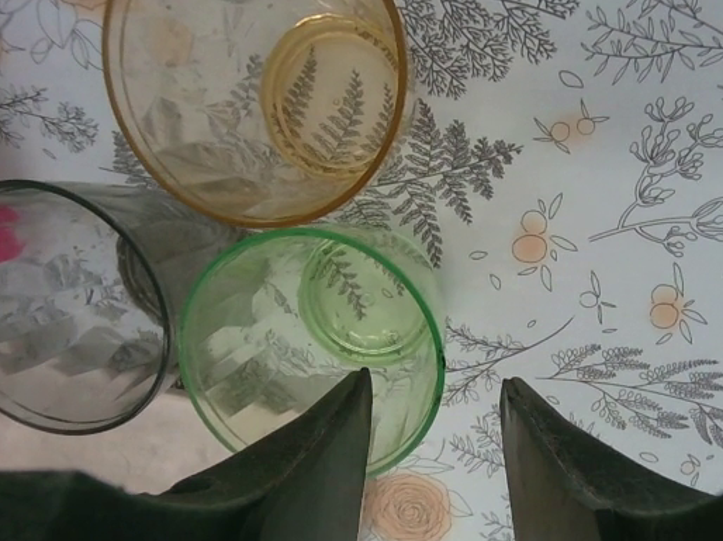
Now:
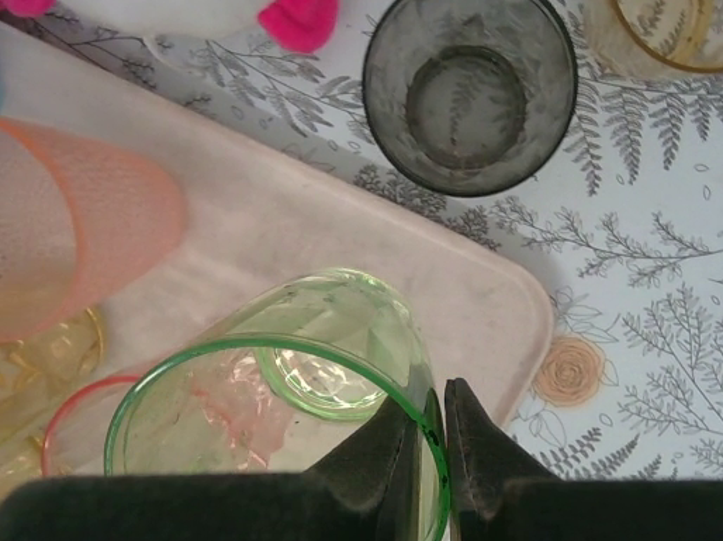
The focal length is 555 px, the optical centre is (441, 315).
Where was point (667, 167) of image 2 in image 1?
[437, 265]
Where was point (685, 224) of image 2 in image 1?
[483, 323]
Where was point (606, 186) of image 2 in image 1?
[375, 303]
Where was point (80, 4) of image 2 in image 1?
out of view
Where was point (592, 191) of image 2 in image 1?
[362, 313]
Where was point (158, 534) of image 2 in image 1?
on the gripper
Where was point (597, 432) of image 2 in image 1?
out of view
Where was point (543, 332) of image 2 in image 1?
hidden
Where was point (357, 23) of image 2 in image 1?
hidden
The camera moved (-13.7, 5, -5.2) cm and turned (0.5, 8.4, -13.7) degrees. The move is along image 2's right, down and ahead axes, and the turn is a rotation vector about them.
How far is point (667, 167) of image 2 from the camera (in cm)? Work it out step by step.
In image 1: (437, 265)
Lens distortion: small
With the camera's turn undone = (437, 265) rotated by (-0.5, -8.4, 13.7) degrees = (367, 260)
Disparity in x = 367 − 667 = -300 px
Pixels from centre = 367 − 441 = -74 px
Depth = (focal length × move right − pixels from centre × move ahead) / disparity = (555 × (-13.7) − (-74) × (-5.2)) / (-300) = (-7603.5 − 384.8) / (-300) = -7988.3 / (-300) = 26.6 cm
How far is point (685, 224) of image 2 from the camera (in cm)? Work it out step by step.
In image 1: (483, 323)
Lens distortion: small
With the camera's turn undone = (483, 323) rotated by (-0.5, -8.4, 13.7) degrees = (399, 328)
Disparity in x = 399 − 685 = -286 px
Pixels from centre = 399 − 441 = -42 px
Depth = (focal length × move right − pixels from centre × move ahead) / disparity = (555 × (-13.7) − (-42) × (-5.2)) / (-286) = (-7603.5 − 218.4) / (-286) = -7821.9 / (-286) = 27.3 cm
